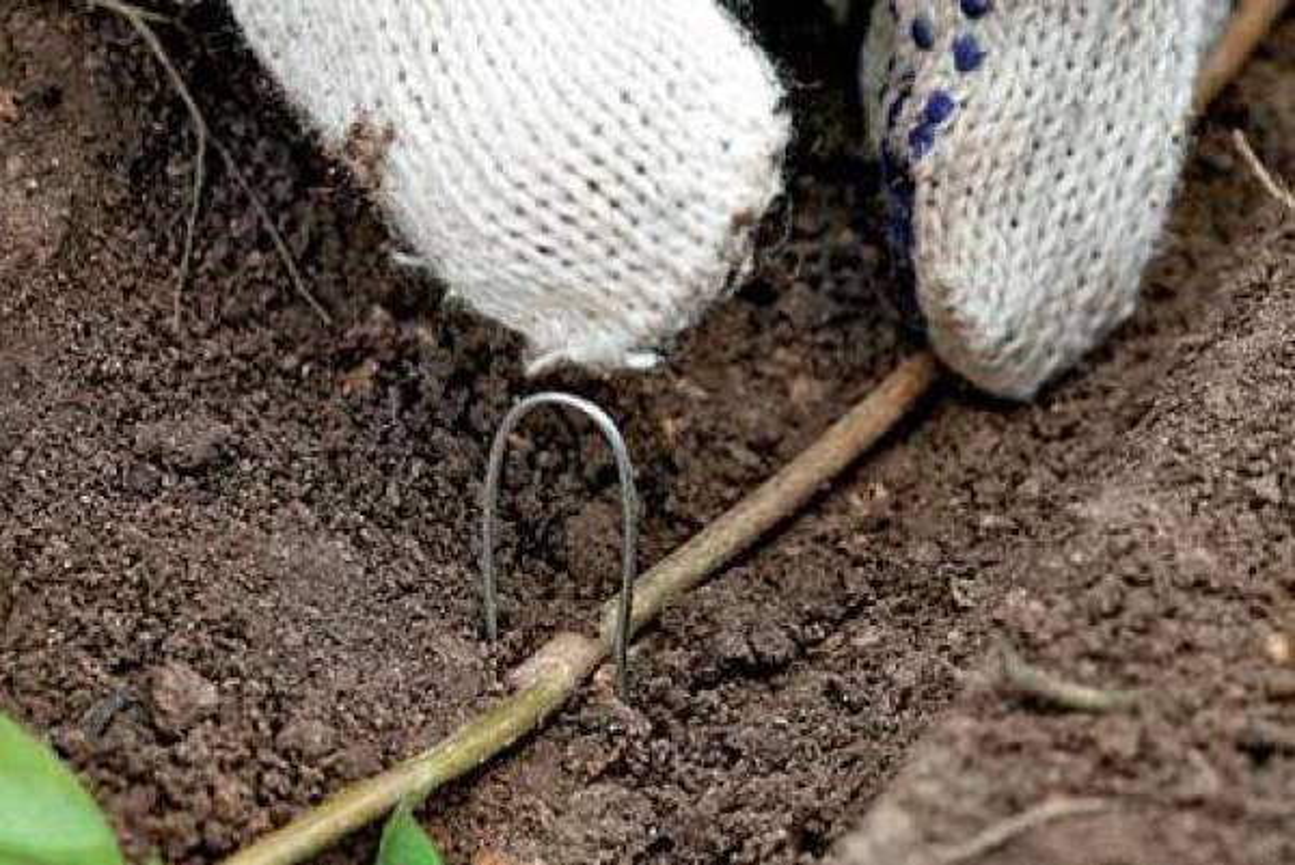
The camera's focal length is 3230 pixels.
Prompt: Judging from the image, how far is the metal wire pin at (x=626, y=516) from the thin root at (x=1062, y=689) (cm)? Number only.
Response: 11

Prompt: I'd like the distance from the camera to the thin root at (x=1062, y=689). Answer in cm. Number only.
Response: 46

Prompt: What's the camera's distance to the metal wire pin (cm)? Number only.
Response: 55

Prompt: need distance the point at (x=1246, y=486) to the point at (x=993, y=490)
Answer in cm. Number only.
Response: 9

